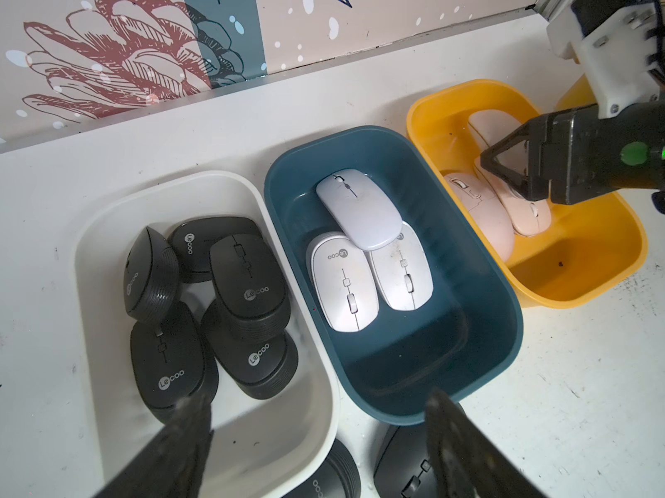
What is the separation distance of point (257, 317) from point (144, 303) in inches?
3.60

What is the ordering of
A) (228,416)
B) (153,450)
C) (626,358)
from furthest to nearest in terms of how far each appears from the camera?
(626,358), (228,416), (153,450)

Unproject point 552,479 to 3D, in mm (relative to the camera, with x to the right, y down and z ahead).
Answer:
(192, 190, 261)

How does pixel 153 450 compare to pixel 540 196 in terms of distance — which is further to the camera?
pixel 540 196

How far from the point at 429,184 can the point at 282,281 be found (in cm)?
17.5

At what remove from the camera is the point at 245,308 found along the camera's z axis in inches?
8.64

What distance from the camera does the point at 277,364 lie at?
23.6cm

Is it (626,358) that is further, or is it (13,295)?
(626,358)

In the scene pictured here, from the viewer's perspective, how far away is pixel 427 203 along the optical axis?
300 mm

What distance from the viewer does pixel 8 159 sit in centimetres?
30.9

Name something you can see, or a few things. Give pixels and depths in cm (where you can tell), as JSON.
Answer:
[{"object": "white bin", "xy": [174, 179]}, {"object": "blue bin", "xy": [351, 132], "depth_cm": 29.5}]

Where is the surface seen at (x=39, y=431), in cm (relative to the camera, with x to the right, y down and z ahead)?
(-24.8, 14.5, 22.4)

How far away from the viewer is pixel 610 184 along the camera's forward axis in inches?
8.89

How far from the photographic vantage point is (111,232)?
0.244 meters

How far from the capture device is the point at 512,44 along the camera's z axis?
49.2 centimetres

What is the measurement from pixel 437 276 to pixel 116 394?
305 millimetres

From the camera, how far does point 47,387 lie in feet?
0.774

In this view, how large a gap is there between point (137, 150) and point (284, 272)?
26.4 centimetres
